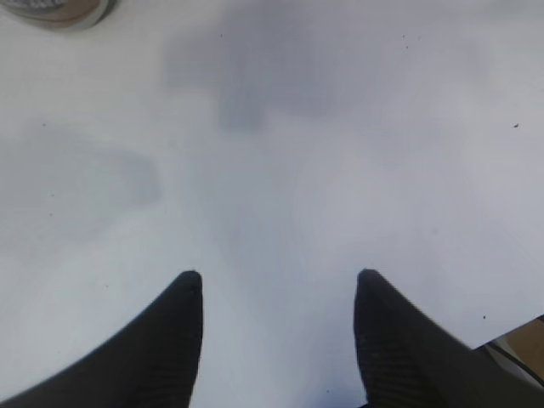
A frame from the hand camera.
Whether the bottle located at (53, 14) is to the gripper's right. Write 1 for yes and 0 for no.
0
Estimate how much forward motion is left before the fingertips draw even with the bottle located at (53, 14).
8.2 centimeters more.
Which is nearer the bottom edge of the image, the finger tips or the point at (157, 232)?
The finger tips are closer to the bottom edge than the point at (157, 232).
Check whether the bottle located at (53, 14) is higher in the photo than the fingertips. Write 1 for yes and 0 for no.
1.
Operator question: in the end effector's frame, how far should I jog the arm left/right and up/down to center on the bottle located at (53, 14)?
Move 9.1 centimeters to the left and 7.8 centimeters up.
